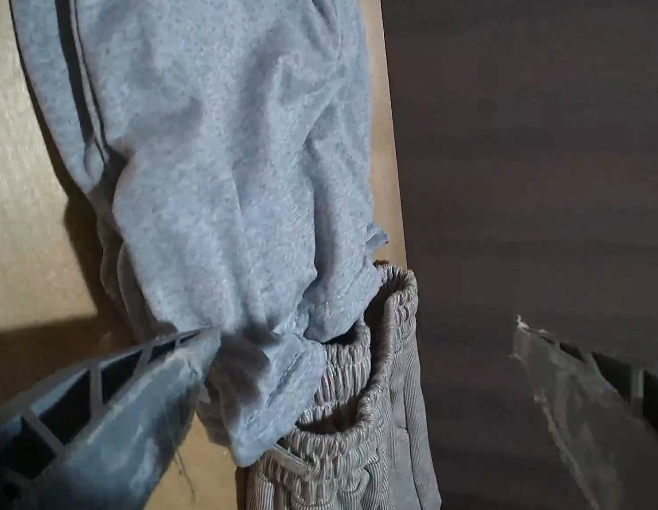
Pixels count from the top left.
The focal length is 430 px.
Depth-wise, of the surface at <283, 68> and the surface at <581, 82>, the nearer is the surface at <283, 68>.
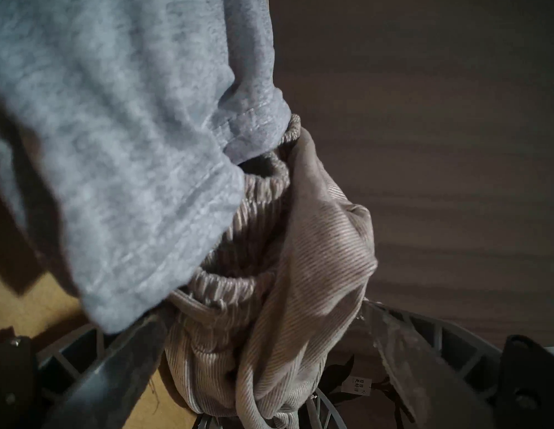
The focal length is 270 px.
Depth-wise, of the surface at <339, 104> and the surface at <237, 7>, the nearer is the surface at <237, 7>.
